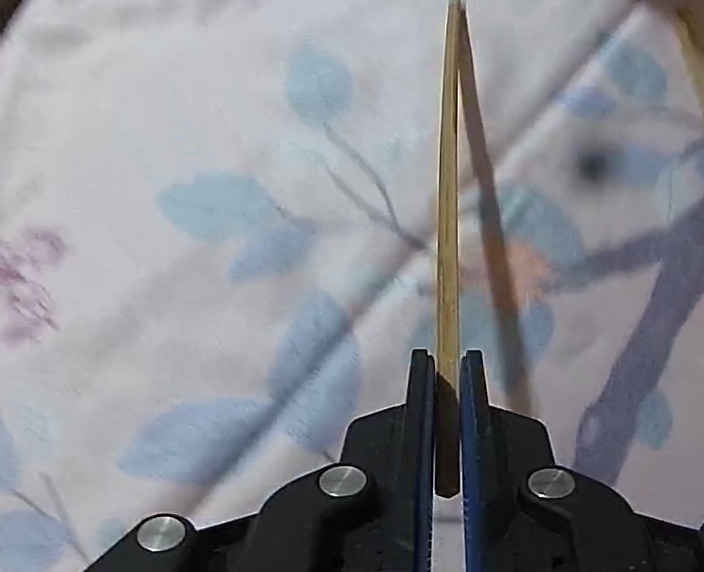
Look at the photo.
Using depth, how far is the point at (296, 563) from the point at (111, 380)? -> 5.6 inches.
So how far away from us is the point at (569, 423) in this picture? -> 6.4 inches.
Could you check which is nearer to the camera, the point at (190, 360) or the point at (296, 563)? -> The point at (296, 563).
